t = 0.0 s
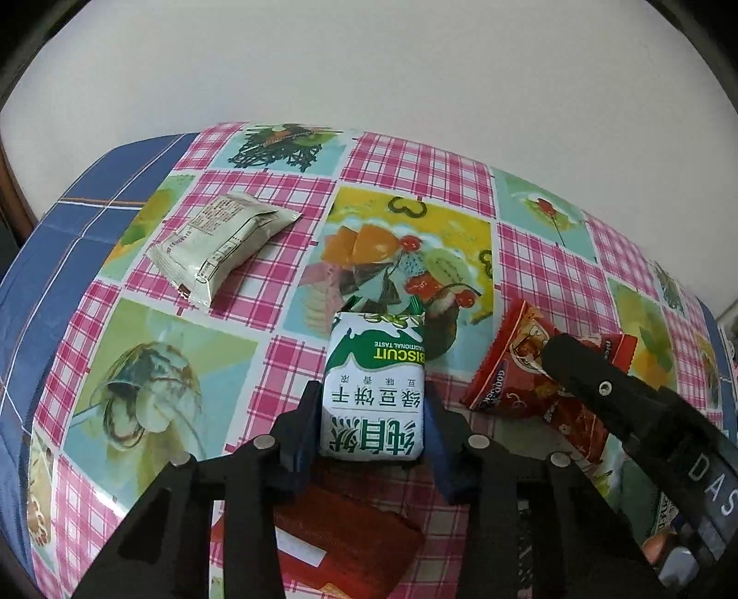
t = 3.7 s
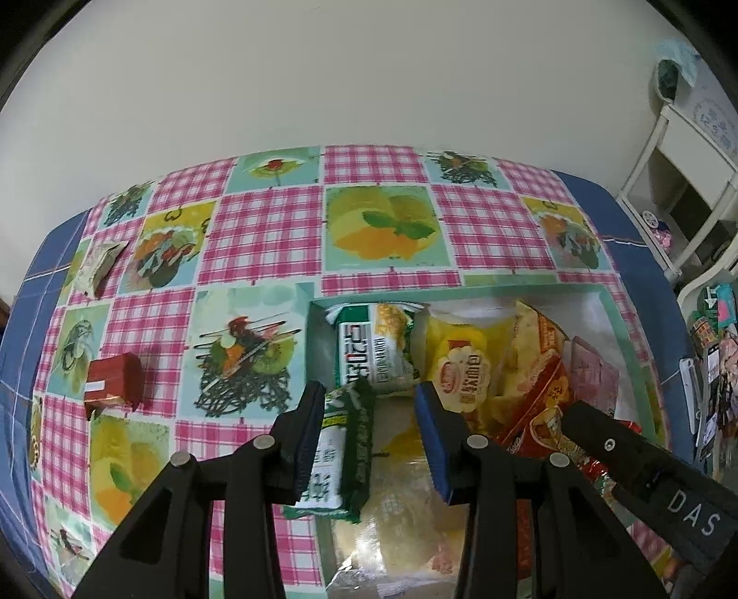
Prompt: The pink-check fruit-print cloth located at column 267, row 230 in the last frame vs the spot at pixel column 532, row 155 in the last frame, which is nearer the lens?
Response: pink-check fruit-print cloth located at column 267, row 230 in the last frame

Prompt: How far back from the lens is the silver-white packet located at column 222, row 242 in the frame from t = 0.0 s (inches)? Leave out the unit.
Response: 5.5

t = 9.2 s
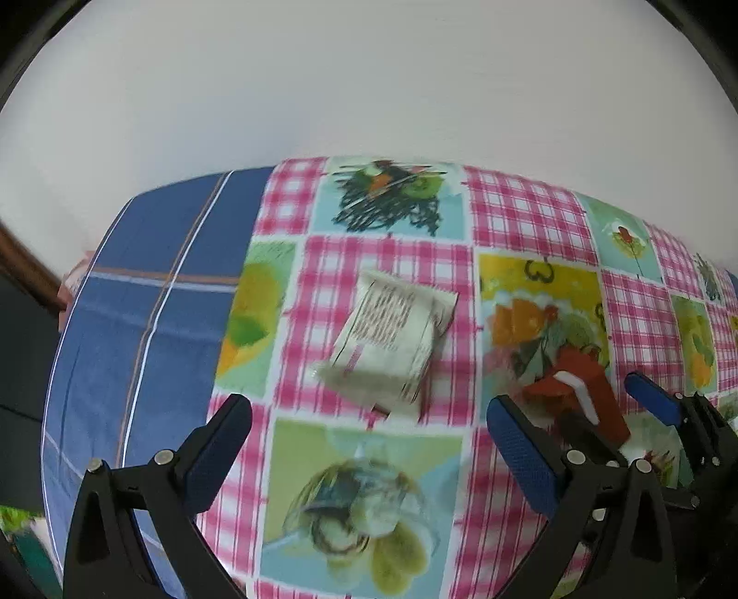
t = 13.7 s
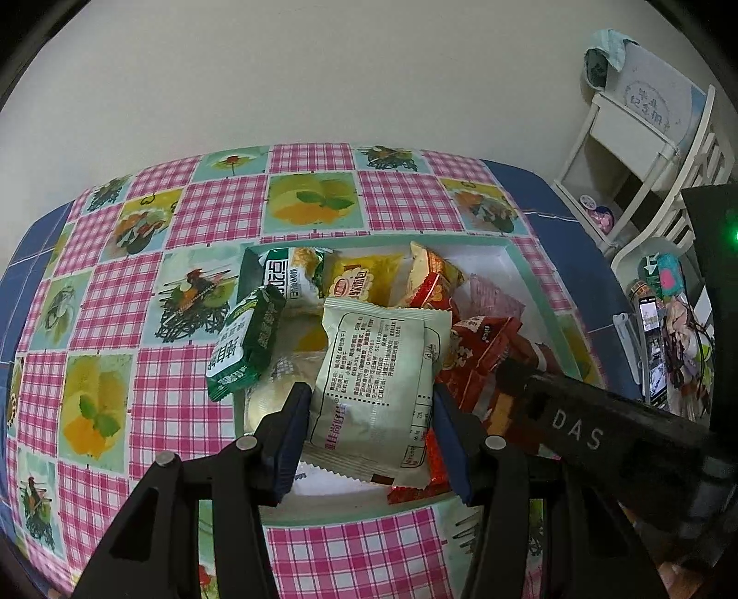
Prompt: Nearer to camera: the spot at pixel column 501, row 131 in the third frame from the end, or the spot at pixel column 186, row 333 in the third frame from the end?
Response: spot at pixel column 186, row 333 in the third frame from the end

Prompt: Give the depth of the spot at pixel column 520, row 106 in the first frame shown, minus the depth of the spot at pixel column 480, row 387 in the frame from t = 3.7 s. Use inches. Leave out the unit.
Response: 1.3

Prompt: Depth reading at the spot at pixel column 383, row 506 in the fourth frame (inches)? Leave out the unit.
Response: 6.7

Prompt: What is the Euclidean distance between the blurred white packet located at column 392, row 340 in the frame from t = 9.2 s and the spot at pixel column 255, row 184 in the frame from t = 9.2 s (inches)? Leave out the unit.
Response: 9.0

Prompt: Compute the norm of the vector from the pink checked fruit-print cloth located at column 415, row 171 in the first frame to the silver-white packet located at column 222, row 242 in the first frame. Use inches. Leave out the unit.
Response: 6.2

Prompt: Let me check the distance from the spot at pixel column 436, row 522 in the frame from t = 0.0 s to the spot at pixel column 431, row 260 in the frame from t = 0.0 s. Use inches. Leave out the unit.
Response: 5.8

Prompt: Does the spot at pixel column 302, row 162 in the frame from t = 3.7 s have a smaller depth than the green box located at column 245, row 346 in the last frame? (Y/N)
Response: N

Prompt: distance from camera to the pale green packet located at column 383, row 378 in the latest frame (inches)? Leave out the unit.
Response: 4.6

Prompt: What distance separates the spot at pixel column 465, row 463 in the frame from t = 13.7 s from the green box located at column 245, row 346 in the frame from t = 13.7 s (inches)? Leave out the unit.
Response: 5.0

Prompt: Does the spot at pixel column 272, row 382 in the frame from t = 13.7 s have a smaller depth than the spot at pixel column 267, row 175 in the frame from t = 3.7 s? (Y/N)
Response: Y

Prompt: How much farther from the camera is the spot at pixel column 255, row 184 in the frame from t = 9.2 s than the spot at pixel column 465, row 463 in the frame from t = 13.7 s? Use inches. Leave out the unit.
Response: 7.5

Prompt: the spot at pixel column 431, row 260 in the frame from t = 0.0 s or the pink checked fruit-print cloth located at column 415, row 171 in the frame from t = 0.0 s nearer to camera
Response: spot at pixel column 431, row 260 in the frame from t = 0.0 s

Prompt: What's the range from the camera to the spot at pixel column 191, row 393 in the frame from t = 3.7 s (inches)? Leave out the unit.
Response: 7.5

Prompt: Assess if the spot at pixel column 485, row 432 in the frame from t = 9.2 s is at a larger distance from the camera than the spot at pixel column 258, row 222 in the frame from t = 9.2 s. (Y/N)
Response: N

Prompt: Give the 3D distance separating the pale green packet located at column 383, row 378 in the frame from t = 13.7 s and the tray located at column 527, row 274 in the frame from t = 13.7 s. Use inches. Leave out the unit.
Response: 9.9

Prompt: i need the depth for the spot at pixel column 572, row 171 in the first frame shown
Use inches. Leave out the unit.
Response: 8.3

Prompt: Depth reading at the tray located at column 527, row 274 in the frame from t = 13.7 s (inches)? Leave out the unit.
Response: 11.1

